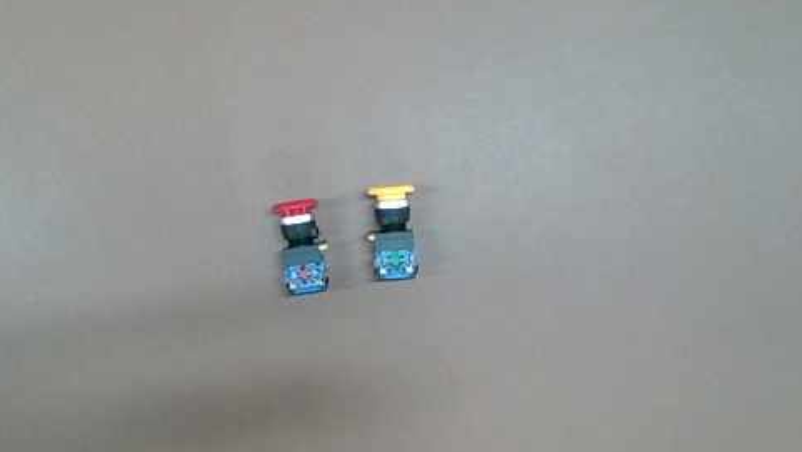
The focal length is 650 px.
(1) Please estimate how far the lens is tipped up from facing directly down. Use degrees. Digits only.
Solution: 2
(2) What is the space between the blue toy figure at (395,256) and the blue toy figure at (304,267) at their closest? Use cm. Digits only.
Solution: 4
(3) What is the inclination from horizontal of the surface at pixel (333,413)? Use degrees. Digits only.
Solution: 0
